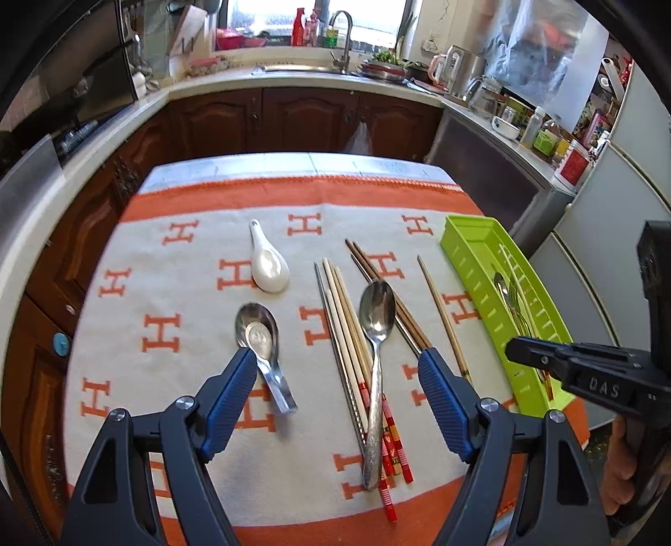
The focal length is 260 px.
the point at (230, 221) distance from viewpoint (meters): 0.33
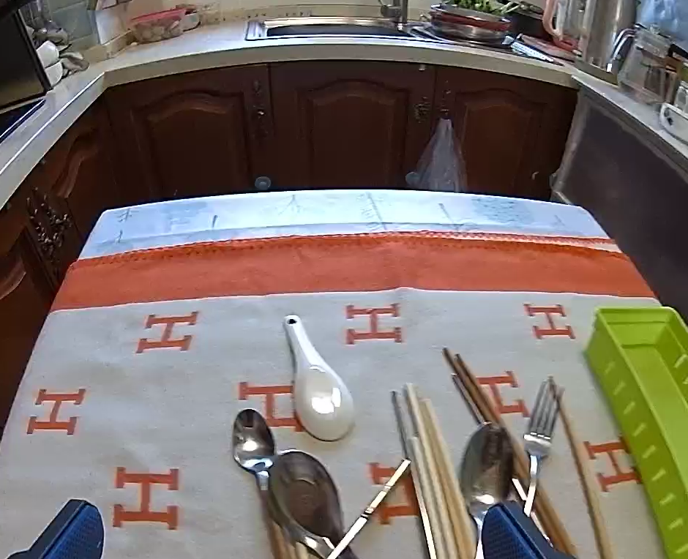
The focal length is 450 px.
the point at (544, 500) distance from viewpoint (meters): 0.26
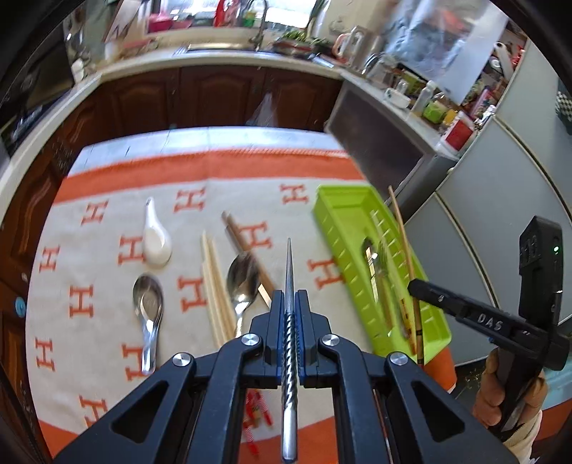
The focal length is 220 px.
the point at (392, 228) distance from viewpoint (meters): 0.33
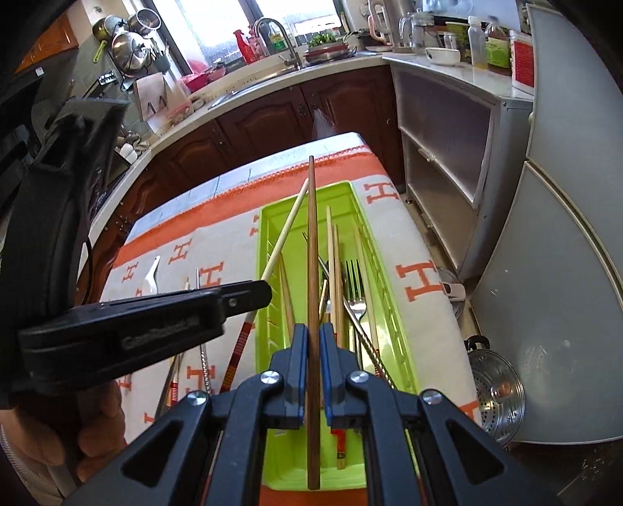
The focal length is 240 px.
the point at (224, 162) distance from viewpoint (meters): 0.95
